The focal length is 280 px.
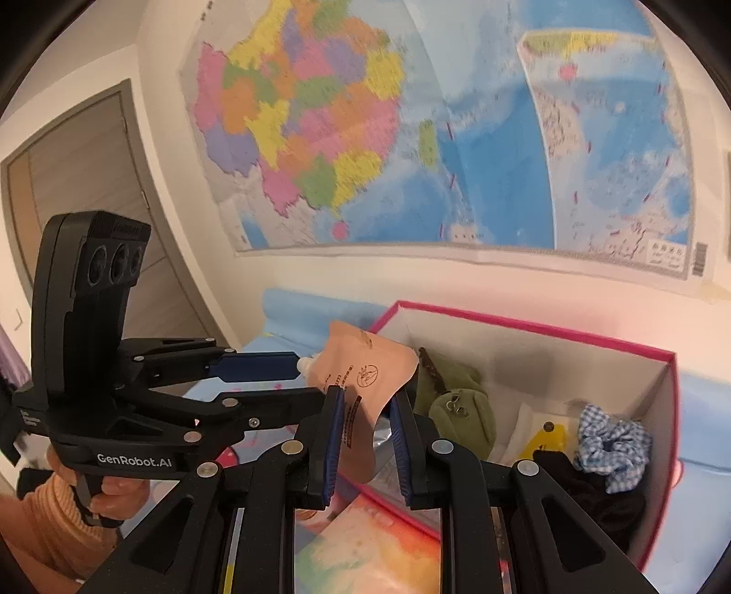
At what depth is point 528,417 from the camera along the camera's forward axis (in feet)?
0.735

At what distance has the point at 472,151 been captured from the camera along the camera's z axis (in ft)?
0.647

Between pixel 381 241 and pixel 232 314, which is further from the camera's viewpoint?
pixel 232 314

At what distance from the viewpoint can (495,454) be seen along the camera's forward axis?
0.212 meters

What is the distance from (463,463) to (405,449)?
1.9 centimetres

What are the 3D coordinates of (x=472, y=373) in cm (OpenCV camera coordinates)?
(10.8, 5.4, 27.3)

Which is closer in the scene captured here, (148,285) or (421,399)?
(421,399)

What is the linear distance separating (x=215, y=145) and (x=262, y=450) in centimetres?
63.1

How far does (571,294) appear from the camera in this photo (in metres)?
0.206

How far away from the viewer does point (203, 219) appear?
82.1 cm

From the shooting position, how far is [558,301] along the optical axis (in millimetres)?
219

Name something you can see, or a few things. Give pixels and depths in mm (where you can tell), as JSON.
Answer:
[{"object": "yellow-labelled packet", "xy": [544, 439], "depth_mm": 196}, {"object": "wall map", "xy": [411, 137], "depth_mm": 225}, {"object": "colourful packet", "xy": [366, 548], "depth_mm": 143}, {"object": "green pouch", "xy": [462, 407], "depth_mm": 201}, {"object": "black cloth", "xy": [590, 494]}, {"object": "blue checked scrunchie", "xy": [612, 439]}]

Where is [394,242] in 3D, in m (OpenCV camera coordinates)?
(0.032, -0.092, 0.322)

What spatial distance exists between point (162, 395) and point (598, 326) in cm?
32.3

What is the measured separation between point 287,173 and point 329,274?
18.0cm

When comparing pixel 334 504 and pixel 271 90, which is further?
pixel 271 90

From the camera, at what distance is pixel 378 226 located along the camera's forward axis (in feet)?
1.067

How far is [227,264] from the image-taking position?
862 millimetres
